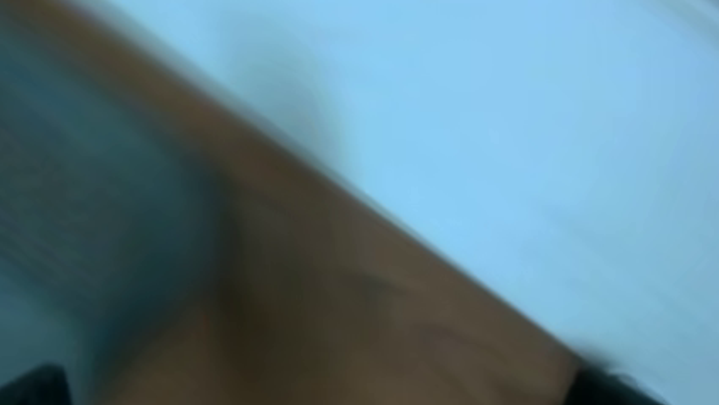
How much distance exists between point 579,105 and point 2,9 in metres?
0.603

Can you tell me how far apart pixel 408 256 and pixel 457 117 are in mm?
193

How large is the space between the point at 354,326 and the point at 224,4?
13.69 inches

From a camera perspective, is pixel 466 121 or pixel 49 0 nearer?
pixel 466 121

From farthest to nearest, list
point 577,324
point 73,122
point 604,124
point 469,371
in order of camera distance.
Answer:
point 577,324, point 469,371, point 73,122, point 604,124

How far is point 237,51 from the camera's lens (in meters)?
0.563

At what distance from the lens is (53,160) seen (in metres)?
0.516

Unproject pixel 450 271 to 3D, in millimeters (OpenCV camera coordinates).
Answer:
(106, 81, 657)

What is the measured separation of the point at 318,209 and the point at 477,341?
0.756ft

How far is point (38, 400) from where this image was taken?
82 mm

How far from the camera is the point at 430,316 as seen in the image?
614 mm

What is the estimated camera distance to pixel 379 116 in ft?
1.791

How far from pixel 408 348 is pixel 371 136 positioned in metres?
0.224

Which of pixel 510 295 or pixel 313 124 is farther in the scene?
pixel 510 295

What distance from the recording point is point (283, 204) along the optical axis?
60.7 centimetres

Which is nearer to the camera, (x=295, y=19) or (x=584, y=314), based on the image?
(x=295, y=19)

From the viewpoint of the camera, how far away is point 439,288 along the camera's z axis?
0.638 meters

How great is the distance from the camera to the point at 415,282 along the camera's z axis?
628 millimetres

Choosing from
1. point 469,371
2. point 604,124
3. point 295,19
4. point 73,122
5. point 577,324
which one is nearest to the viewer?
point 604,124

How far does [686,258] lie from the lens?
0.521 m

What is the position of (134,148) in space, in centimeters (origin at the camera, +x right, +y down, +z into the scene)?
(-23.8, -5.7, 56.2)

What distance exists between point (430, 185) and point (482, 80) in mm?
138

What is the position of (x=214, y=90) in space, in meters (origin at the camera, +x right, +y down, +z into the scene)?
(-0.168, -0.128, 0.619)
